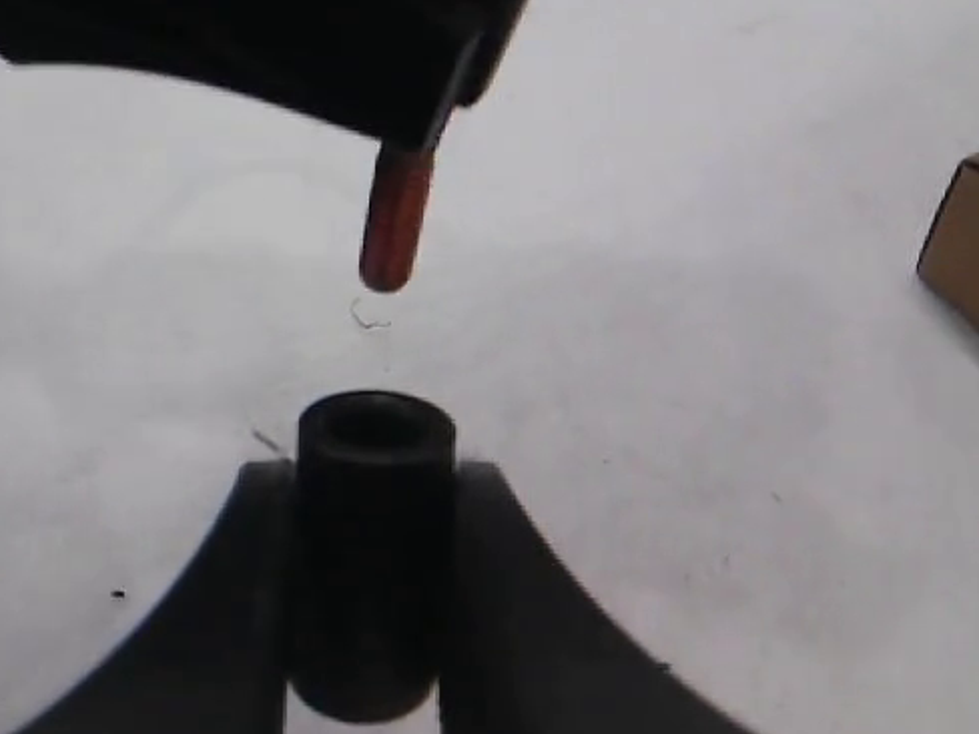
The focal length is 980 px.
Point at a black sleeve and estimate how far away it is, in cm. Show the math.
Pixel: (374, 576)
Endpoints: (364, 723), (376, 392)
Apparent span = √((376 - 364)² + (723 - 392)²) = 331 px
Real span ≈ 3.4 cm
Distance = focal length × real span / apparent span = 980 × 3.4 / 331 = 10.1 cm
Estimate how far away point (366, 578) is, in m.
0.097
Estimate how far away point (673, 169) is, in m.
0.368
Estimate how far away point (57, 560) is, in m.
0.288
